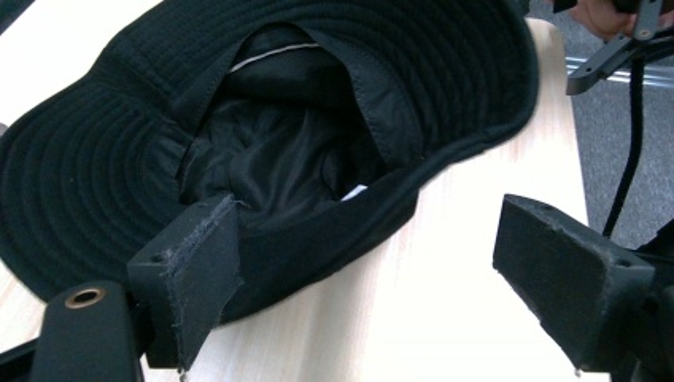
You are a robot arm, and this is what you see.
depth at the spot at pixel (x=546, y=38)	34.8 centimeters.
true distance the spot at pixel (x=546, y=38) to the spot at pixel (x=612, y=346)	37.2 centimeters.
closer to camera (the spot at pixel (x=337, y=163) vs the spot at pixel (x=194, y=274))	The spot at pixel (x=194, y=274).
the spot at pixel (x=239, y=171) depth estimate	28.0 centimeters.
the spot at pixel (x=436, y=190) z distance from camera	27.1 centimeters.
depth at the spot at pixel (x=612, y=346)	6.7 centimeters.
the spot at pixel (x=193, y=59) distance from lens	28.0 centimeters.
